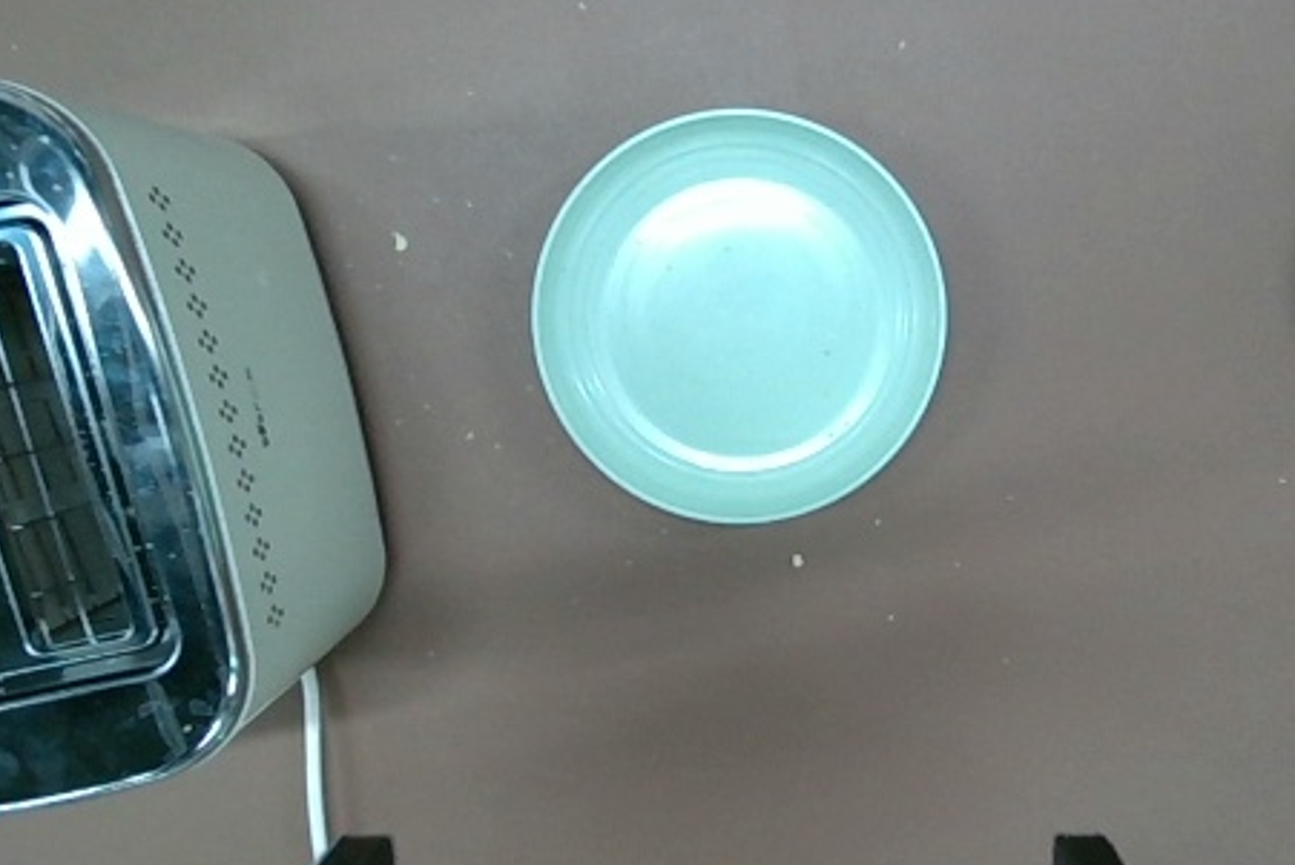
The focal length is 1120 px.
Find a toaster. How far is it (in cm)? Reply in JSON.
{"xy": [104, 323], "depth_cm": 36.7}
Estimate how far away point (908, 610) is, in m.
0.585
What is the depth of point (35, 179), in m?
0.359
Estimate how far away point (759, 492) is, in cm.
55.8
